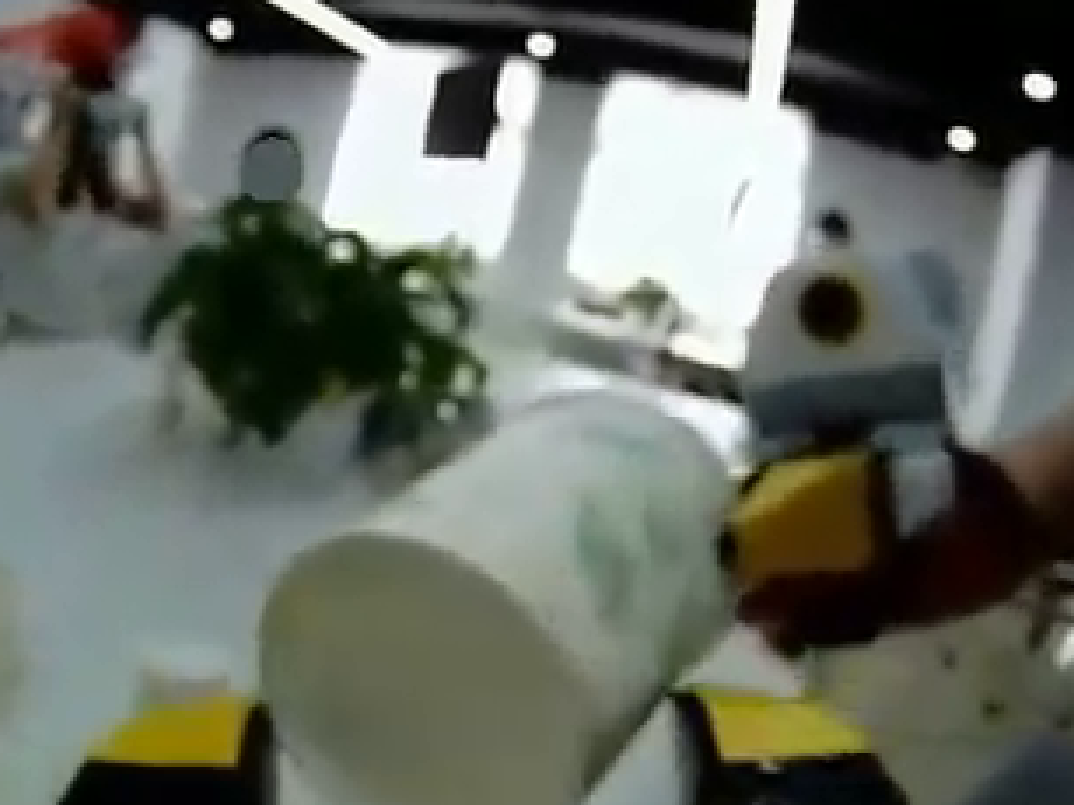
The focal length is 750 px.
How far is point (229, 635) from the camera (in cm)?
50.7
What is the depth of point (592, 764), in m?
0.09
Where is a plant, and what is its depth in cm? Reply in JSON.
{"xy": [292, 316], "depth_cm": 72.0}
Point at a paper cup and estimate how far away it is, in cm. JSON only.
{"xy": [463, 656], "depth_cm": 9.6}
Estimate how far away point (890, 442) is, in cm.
22.2
